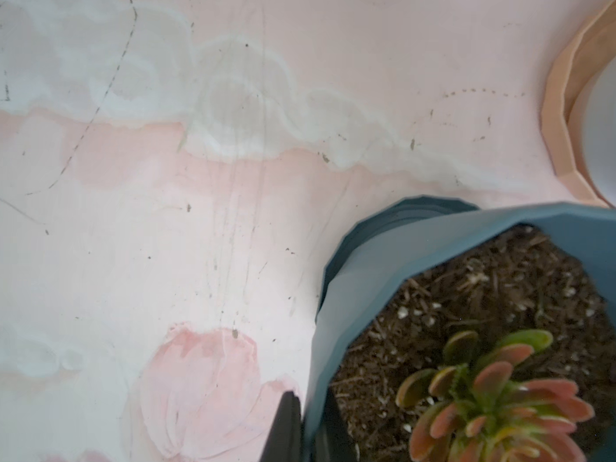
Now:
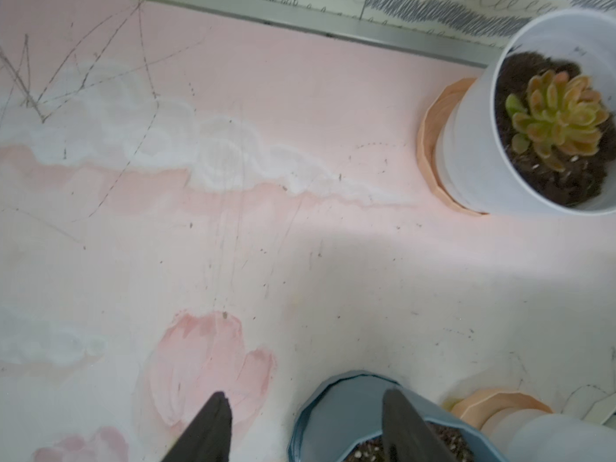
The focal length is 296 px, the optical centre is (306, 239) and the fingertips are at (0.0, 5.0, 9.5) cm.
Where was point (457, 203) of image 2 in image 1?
[601, 197]
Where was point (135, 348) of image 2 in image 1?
[121, 366]
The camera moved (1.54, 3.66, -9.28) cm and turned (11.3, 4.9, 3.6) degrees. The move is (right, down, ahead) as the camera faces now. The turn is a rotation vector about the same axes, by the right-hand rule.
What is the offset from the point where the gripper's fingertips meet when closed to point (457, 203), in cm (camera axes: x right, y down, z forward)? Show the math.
Same point in image 1: (601, 197)
Lens distortion: small
Corrected for the turn = (601, 197) rotated by (-11.3, -4.9, -3.6) degrees = (550, 241)
Shift in x = 550 - 457 = 93 px
Pixels from centre = 550 - 306 = 244 px
Depth = (focal length * move right - pixels from centre * move ahead) / shift = (296 * 1.54 - 244 * (-9.28)) / 93 = (455.84 - (-2264.32)) / 93 = 2720.16 / 93 = 29.2 cm
Right of the camera ~ 14.9 cm
Down from the camera ~ -3.4 cm
From the fingertips = (right, down, depth) - fingertips = (14.9, -3.4, 29.2) - (0.0, 5.0, 9.5) = (14.9, -8.4, 19.7) cm
Would the fingertips close on that exact spot? no
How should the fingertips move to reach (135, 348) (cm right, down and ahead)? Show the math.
Same point in image 1: (121, 366)
Lens distortion: small
Corrected for the turn = (121, 366) rotated by (-11.3, -4.9, -3.6) degrees = (69, 469)
Shift in y = 469 - 348 = 121 px
Pixels from centre = 469 - 239 = 230 px
Depth = (focal length * move down - pixels from centre * move ahead) / shift = (296 * 3.66 - 230 * (-9.28)) / 121 = (1083.36 - (-2134.4)) / 121 = 3217.76 / 121 = 26.6 cm
Right of the camera ~ -15.4 cm
Down from the camera ~ 9.2 cm
From the fingertips = (right, down, depth) - fingertips = (-15.4, 9.2, 26.6) - (0.0, 5.0, 9.5) = (-15.4, 4.2, 17.1) cm
Would the fingertips close on that exact spot? no
